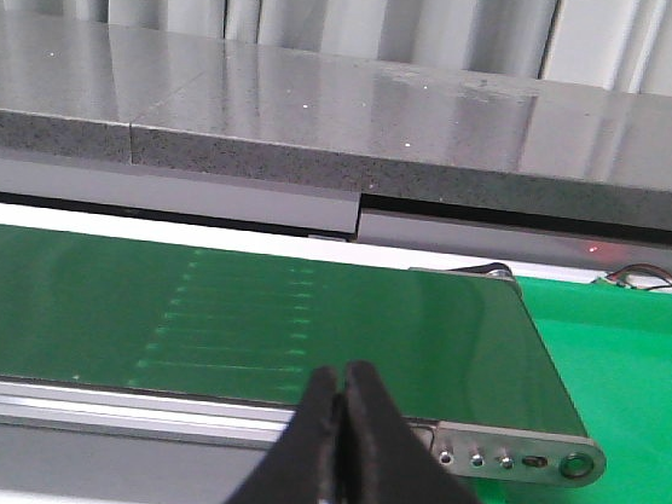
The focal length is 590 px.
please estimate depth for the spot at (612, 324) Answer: 0.507 metres
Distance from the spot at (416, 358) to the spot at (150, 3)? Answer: 0.982 metres
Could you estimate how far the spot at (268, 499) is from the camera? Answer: 0.071 metres
